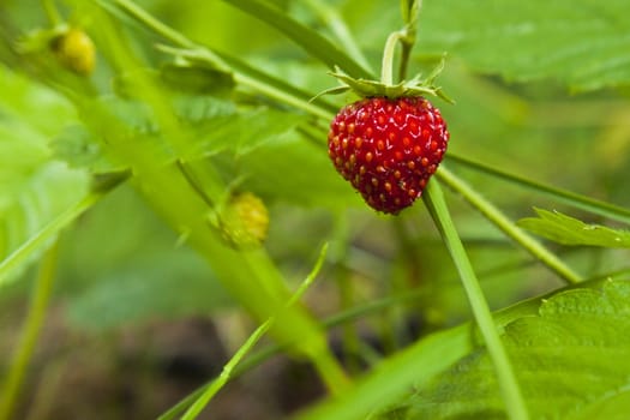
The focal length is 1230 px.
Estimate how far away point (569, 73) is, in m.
0.206
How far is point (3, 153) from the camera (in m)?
0.229
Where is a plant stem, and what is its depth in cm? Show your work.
Pixel: (508, 226)
Edge pixels: (438, 169), (576, 282)
Span in the image = √((576 - 438)² + (282 - 169)²) = 178 px
Real span ≈ 2.3 cm
Depth = focal length × real span / span in the image = 1230 × 2.3 / 178 = 15.9 cm
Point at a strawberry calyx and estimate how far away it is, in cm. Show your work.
Pixel: (387, 88)
Edge pixels: (313, 99), (439, 87)
Span in the image = √((439 - 313)² + (99 - 87)²) = 127 px
Real span ≈ 1.5 cm
Depth = focal length × real span / span in the image = 1230 × 1.5 / 127 = 14.5 cm
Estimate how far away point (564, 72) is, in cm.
20.7
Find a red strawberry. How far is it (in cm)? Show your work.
Pixel: (388, 148)
Edge pixels: (337, 171), (445, 124)
Span in the image = √((445 - 337)² + (171 - 124)²) = 118 px
Real span ≈ 1.4 cm
Depth = focal length × real span / span in the image = 1230 × 1.4 / 118 = 14.6 cm
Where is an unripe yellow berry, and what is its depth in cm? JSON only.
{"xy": [245, 221], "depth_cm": 16.9}
